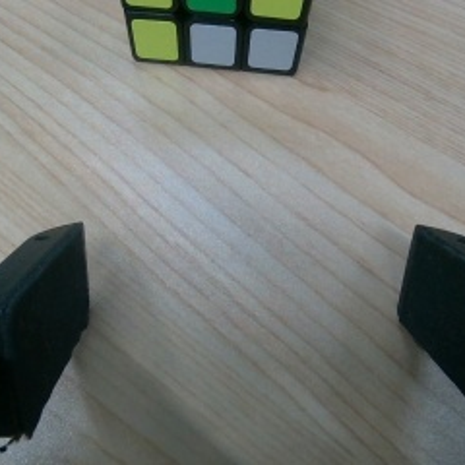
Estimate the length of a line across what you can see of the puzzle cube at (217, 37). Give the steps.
Actual size ~ 5.4 cm
Edges: (130, 37), (303, 37)
Size in the image = 303 - 130 = 173 px
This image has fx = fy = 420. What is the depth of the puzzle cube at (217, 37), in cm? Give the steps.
Depth = focal length * actual size / size in the image = 420 * 5.4 / 173 = 13.1 cm
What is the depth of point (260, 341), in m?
0.098
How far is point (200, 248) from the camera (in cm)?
11.0
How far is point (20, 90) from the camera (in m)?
0.137
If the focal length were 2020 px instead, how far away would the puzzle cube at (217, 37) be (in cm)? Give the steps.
Depth = focal length * actual size / size in the image = 2020 * 5.4 / 173 = 63.1 cm
